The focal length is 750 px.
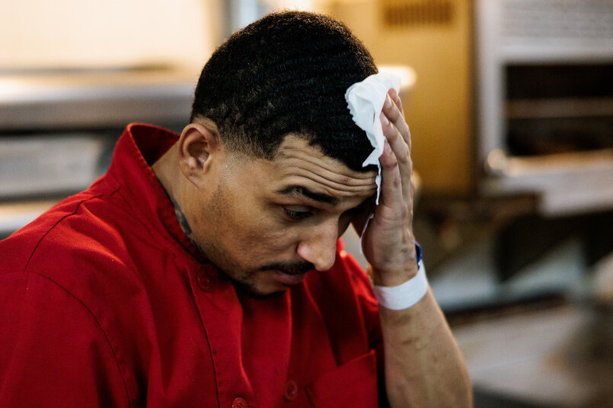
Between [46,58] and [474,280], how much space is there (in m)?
1.78

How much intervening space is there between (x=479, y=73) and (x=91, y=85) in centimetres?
109

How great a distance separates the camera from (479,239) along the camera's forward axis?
115 inches

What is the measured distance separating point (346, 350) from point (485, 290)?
6.33 ft

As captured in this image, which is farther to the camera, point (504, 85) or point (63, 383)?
point (504, 85)

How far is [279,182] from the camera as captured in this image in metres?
0.92

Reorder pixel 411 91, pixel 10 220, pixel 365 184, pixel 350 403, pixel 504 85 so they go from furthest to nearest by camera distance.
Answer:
1. pixel 504 85
2. pixel 411 91
3. pixel 10 220
4. pixel 350 403
5. pixel 365 184

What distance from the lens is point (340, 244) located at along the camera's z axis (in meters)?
1.30

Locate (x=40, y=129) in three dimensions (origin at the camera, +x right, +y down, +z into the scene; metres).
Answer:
(-0.55, -0.15, 1.57)

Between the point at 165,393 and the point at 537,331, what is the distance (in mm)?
2290

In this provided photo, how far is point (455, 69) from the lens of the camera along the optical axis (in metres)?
2.19

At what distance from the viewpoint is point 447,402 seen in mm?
1207

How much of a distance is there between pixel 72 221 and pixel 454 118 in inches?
58.8

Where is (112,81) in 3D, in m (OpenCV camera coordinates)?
(-0.42, -0.26, 1.64)

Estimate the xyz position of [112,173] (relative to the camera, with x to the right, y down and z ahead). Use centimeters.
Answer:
(-27, -4, 106)

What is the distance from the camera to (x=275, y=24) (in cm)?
94

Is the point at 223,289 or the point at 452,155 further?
the point at 452,155

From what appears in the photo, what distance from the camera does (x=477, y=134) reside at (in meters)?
2.17

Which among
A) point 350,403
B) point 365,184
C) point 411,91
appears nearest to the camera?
point 365,184

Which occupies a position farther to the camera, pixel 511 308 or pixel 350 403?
pixel 511 308

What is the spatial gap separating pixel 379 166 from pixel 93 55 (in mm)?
1448

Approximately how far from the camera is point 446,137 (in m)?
2.26

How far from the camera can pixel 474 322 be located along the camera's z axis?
278 cm
